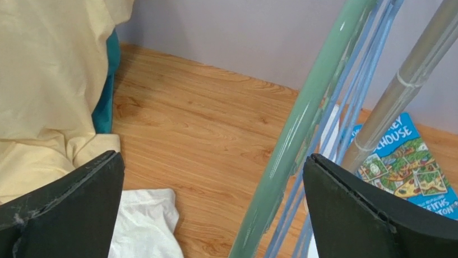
(1) How far should I advance the hand so its fingertips are level with the metal pole at <442, 25>, in inches? Answer in JSON.
Solution: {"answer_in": 3.6}
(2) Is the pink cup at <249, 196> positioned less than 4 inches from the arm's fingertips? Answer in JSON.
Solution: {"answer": null}
